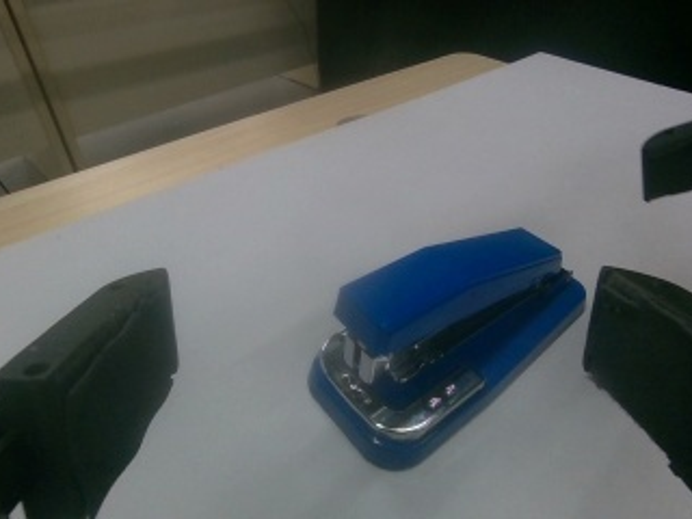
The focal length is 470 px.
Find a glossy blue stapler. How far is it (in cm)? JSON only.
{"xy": [453, 316], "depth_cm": 16.4}
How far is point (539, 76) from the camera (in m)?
0.455
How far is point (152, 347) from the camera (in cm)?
7.9
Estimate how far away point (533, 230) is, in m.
0.273
